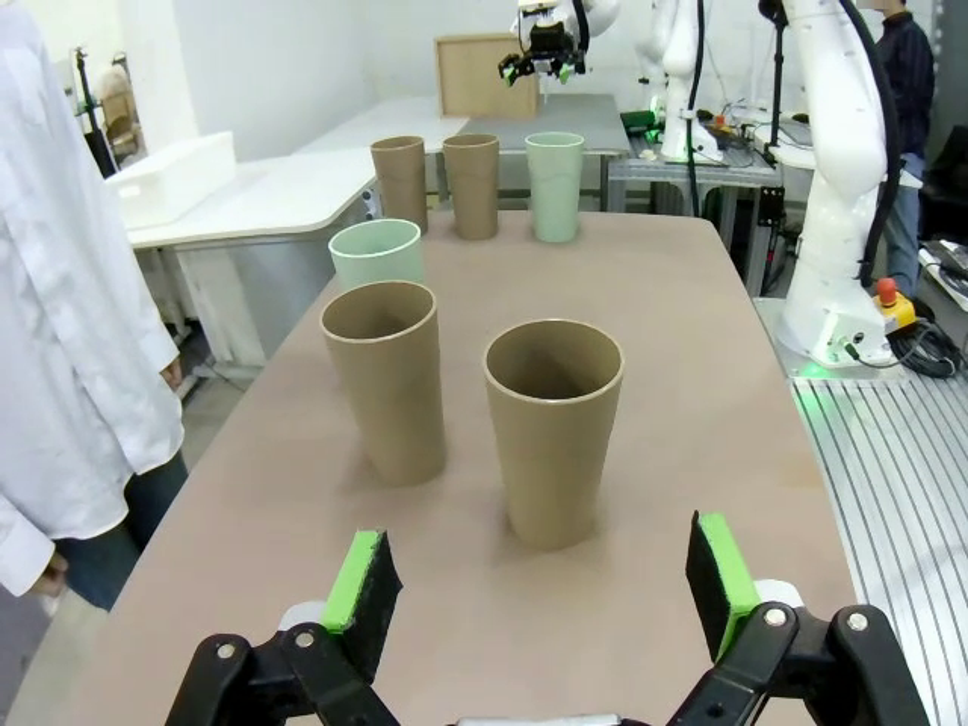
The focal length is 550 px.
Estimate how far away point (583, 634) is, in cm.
34.7
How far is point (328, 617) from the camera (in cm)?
10.0
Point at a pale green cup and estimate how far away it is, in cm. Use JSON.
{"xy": [555, 155], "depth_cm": 75.1}
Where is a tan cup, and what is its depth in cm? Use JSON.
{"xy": [384, 351], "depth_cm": 36.9}
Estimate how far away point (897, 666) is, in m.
0.062
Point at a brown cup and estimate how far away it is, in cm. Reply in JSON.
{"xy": [472, 155], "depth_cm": 77.7}
